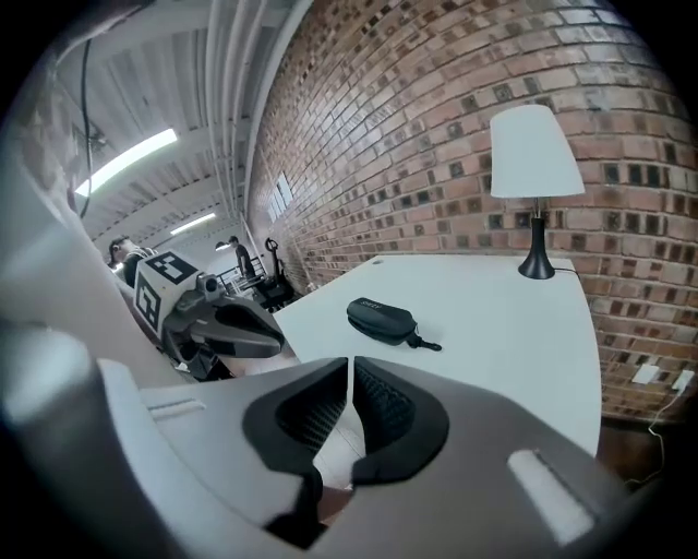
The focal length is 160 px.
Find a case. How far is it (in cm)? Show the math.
Position in the image: (382, 320)
Opposite edges: (389, 344), (400, 308)
Size in pixels = sqrt((400 - 389)**2 + (344 - 308)**2) = 38 px
True size ~ 6.8 cm
Depth = focal length * true size / size in pixels = 160 * 6.8 / 38 = 28.6 cm
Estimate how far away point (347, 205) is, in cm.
89.0
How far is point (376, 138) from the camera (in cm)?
54.8
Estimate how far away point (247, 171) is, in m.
2.350
